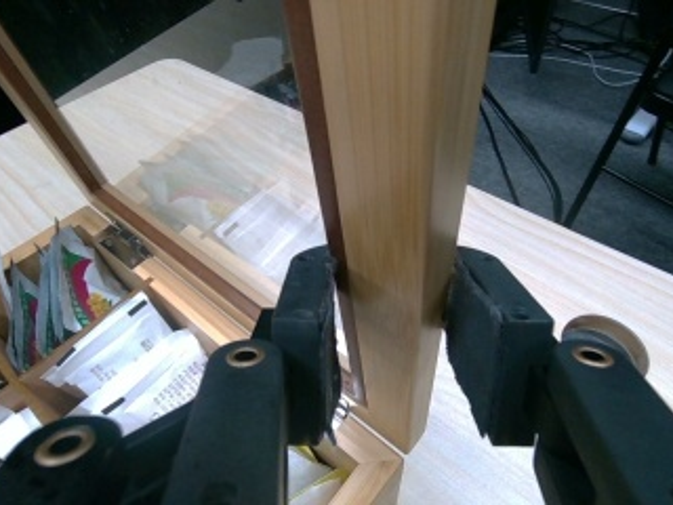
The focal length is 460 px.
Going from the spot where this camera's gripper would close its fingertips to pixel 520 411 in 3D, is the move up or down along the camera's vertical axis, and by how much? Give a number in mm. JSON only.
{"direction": "down", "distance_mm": 20}

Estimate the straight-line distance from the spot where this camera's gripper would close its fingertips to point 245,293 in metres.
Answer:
0.115

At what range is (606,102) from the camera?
1.500 metres

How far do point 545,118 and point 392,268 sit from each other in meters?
1.604

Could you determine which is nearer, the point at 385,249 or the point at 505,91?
the point at 385,249

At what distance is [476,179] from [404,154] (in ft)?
4.314

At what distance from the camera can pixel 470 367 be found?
8.5cm

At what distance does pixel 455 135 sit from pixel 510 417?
47 millimetres

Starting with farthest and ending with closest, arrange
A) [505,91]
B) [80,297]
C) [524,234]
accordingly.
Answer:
[505,91], [524,234], [80,297]

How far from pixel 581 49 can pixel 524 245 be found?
1.790 m

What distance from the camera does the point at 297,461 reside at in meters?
0.195

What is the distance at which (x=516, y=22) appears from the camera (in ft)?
5.981

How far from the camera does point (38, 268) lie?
0.830 ft

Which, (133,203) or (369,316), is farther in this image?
(133,203)

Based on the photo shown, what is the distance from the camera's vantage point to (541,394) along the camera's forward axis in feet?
0.231

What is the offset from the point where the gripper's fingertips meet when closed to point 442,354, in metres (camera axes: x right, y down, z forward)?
(0.052, 0.056, 0.164)

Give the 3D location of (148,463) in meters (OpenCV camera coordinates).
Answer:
(-0.025, 0.029, 0.062)

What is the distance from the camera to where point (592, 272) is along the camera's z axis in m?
0.311

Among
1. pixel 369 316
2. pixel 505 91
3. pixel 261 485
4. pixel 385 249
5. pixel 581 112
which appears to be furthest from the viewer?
pixel 505 91

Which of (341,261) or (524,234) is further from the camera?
(524,234)

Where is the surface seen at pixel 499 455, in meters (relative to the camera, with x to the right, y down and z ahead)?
(0.086, 0.107, 0.238)

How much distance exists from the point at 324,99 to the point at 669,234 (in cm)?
136.2

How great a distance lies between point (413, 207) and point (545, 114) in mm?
1636

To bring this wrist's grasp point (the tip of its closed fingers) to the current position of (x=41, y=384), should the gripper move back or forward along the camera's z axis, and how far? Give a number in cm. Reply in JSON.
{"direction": "forward", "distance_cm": 9.3}

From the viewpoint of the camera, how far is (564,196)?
4.063 feet

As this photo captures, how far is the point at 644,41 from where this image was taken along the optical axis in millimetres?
1701

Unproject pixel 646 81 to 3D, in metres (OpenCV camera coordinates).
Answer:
(0.619, -0.342, 0.885)
